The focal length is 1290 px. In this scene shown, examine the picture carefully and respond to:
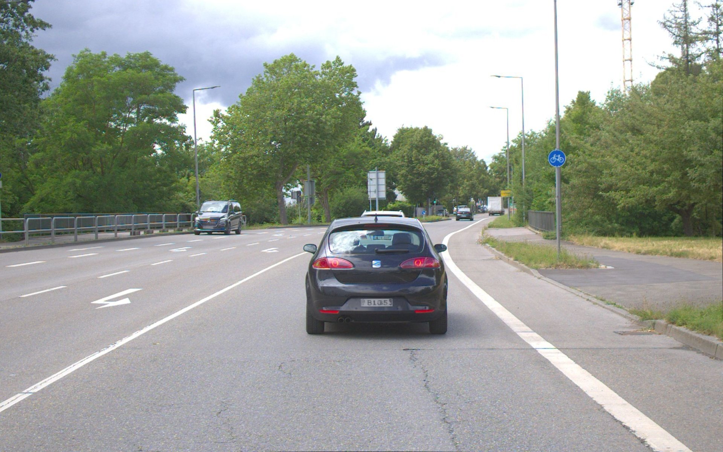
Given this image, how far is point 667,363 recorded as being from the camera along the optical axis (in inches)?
513

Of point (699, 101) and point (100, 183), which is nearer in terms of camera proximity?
point (699, 101)

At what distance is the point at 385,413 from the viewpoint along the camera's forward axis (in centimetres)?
984

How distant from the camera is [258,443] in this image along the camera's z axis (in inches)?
337

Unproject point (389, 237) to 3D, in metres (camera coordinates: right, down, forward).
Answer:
(0.40, 0.21, 17.23)

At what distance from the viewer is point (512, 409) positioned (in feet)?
33.0

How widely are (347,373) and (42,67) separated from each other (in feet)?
136

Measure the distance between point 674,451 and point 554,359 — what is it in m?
5.12

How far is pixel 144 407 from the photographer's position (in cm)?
1008

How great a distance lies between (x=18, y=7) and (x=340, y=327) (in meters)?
41.5

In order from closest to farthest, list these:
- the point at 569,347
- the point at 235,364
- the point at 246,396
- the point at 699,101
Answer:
1. the point at 246,396
2. the point at 235,364
3. the point at 569,347
4. the point at 699,101

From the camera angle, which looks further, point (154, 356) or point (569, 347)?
point (569, 347)

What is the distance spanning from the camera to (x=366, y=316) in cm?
1462

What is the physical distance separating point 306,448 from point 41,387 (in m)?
3.66

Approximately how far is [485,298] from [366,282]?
26.2 feet

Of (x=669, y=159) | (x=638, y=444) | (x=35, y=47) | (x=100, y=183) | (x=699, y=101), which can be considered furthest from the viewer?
(x=100, y=183)

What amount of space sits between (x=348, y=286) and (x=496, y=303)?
703 cm

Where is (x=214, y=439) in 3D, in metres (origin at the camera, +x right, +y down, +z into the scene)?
(-0.98, 1.46, 8.69)

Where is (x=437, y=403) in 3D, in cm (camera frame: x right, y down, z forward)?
(63, 145, 1031)

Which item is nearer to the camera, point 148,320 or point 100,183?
point 148,320

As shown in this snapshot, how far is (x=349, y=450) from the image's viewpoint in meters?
8.21

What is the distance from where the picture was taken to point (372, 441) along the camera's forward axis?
8.69 meters

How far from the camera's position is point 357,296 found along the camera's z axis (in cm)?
1460
